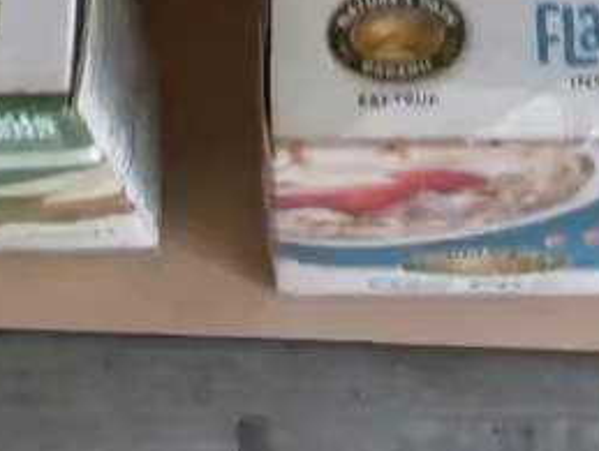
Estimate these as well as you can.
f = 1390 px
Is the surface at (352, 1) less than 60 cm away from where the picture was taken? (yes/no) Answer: Yes
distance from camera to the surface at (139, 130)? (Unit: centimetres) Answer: 41.0 cm
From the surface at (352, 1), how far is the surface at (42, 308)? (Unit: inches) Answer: 9.2 in
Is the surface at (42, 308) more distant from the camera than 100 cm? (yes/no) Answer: No
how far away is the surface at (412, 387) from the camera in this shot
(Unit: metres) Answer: 0.563 m
